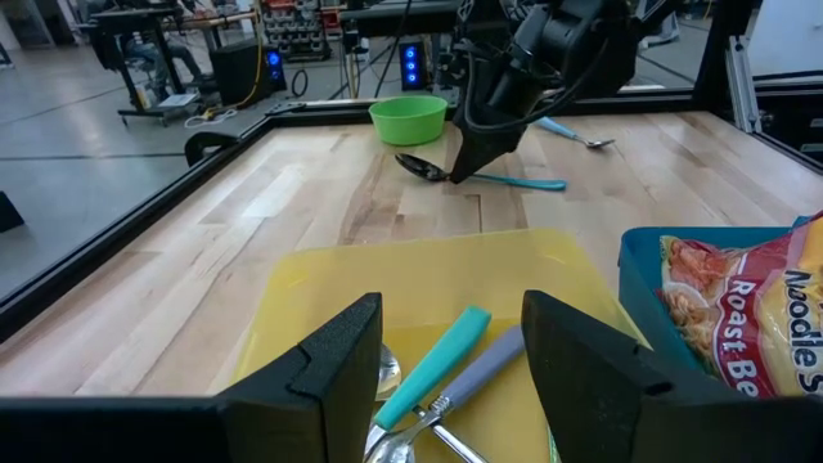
The TCP must translate sideways to align with the spoon near [418, 166], by 0.8 cm left.
In the wrist camera view, aligning the jaws with the teal handle near [455, 345] takes a move of 1.4 cm right and 9.4 cm down.
The distance between the lens and the teal handle near [455, 345] is 25.4 cm.
Relative to the jaws, the side-to-side position of the Roast Beef noodle packet is 13.4 cm right.
